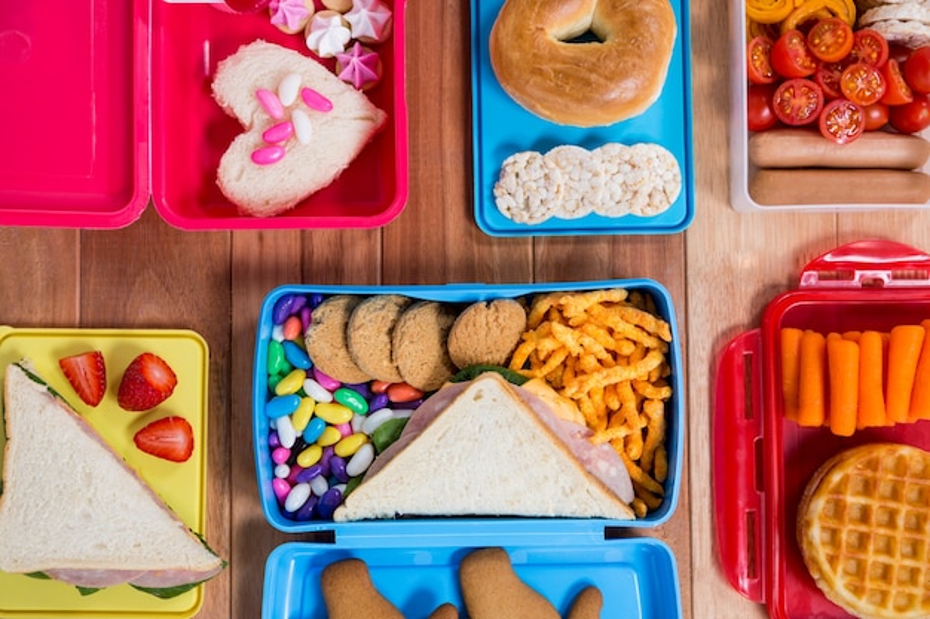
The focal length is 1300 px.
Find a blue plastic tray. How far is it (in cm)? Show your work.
Position in the image: (464, 523)
Edge pixels: (253, 437), (684, 407)
Size in pixels = √((684 − 253)² + (437 − 407)²) = 432 px
Physical size ≈ 22.5 cm
Distance = focal length × physical size / size in pixels = 1300 × 22.5 / 432 = 67.7 cm
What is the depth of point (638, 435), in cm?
67.6
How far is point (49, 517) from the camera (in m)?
0.691
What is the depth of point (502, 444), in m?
0.674
